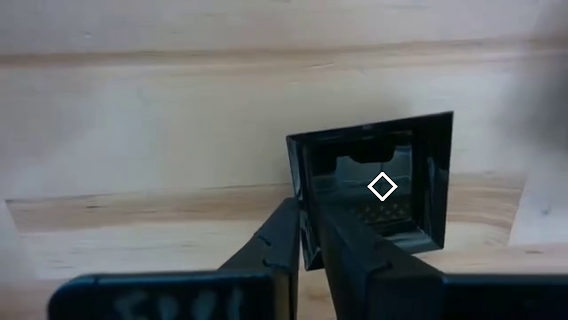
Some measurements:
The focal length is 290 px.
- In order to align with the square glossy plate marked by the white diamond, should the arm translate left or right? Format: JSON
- {"estimate": "right"}
